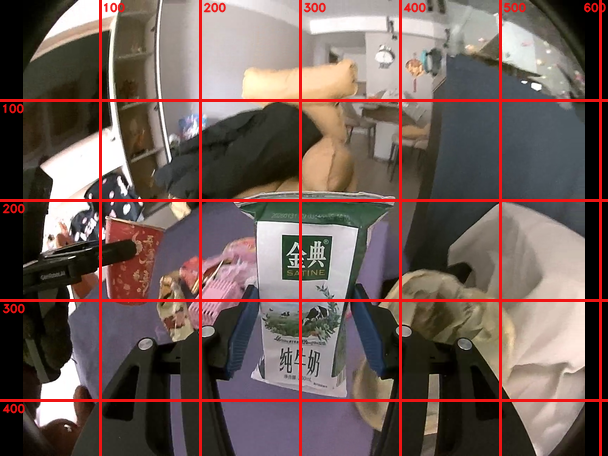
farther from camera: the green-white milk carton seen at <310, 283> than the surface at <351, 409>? no
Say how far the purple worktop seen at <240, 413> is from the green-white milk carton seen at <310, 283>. 7.5 in
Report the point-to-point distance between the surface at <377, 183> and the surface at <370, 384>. 83.4 in
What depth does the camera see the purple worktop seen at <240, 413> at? 6.6 in
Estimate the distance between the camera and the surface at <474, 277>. 15.1 in
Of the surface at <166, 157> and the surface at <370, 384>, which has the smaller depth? the surface at <370, 384>
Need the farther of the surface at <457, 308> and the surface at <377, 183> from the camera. the surface at <377, 183>
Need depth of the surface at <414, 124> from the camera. 81.4 in
